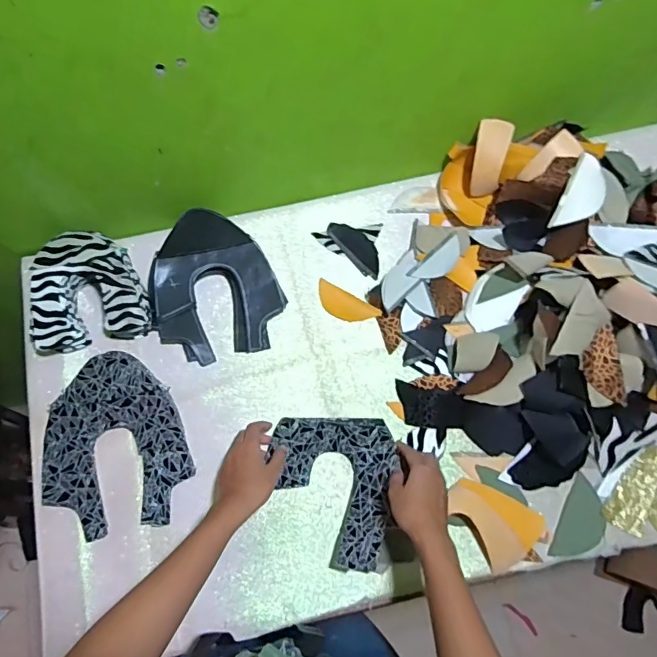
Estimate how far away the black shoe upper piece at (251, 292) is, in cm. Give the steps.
Endpoints: (205, 209), (205, 366)
Physical span ≈ 23.8 cm
Apparent span = 366 − 209 = 157 px
Focal length ≈ 490 px
Distance from the camera = focal length × physical span ÷ apparent span = 490 × 23.8 ÷ 157 = 74.3 cm
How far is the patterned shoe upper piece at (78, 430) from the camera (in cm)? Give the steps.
Endpoints: (107, 351), (105, 536)
Physical span ≈ 25.4 cm
Apparent span = √((107 − 105)² + (536 − 351)²) = 185 px
Distance from the camera = focal length × physical span ÷ apparent span = 490 × 25.4 ÷ 185 = 67.3 cm
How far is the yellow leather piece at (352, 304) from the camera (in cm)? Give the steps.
Endpoints: (318, 282), (381, 316)
Physical span ≈ 11.0 cm
Apparent span = √((381 − 318)² + (316 − 282)²) = 72 px
Distance from the camera = focal length × physical span ÷ apparent span = 490 × 11.0 ÷ 72 = 74.9 cm
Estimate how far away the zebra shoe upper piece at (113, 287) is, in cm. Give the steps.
Endpoints: (27, 295), (148, 295)
Physical span ≈ 18.1 cm
Apparent span = 148 − 27 = 121 px
Distance from the camera = focal length × physical span ÷ apparent span = 490 × 18.1 ÷ 121 = 73.3 cm
